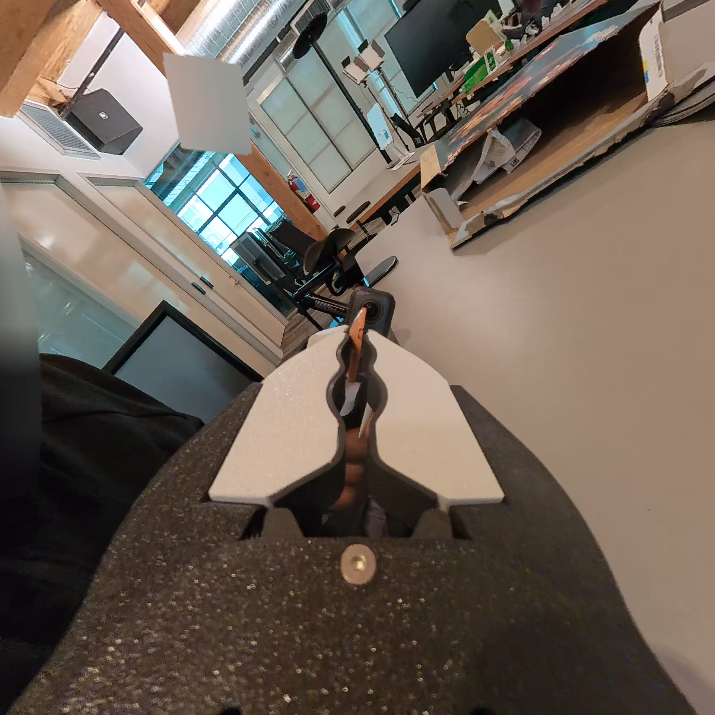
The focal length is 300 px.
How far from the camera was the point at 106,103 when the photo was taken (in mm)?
3164

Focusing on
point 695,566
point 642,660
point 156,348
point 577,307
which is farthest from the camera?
point 156,348

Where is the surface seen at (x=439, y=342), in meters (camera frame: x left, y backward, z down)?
(-0.078, -0.285, -0.014)

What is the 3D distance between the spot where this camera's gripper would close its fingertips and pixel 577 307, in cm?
16.8

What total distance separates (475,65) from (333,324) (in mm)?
2952

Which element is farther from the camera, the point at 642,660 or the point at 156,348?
the point at 156,348

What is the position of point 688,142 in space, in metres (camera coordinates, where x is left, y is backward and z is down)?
(-0.267, -0.242, -0.174)

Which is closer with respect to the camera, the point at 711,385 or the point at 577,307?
the point at 711,385

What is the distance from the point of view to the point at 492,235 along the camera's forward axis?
354 mm

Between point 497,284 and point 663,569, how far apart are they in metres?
0.232

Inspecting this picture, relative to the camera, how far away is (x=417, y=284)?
406mm

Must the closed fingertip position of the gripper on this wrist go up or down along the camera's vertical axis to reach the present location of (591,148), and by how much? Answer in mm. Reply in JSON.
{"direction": "up", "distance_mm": 196}

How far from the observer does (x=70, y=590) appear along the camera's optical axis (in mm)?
184

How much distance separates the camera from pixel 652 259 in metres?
0.194

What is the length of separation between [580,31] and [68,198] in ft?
11.392

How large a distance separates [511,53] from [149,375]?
3570 mm

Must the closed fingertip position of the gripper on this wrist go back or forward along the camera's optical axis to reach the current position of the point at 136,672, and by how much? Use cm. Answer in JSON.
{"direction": "back", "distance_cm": 10.5}

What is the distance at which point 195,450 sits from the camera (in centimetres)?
7.3

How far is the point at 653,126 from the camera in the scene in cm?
28.6

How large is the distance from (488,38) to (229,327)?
11.631 feet

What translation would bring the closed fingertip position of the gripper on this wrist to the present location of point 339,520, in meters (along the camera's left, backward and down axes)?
(0.012, -0.068, 0.125)

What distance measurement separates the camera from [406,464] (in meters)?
0.070

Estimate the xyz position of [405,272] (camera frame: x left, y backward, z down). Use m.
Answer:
(-0.074, -0.461, -0.130)

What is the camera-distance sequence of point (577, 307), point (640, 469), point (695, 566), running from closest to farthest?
point (695, 566) < point (640, 469) < point (577, 307)

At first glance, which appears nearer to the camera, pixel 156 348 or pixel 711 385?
pixel 711 385

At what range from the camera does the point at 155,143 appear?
138.89 inches

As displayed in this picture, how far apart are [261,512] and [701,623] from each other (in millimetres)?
144
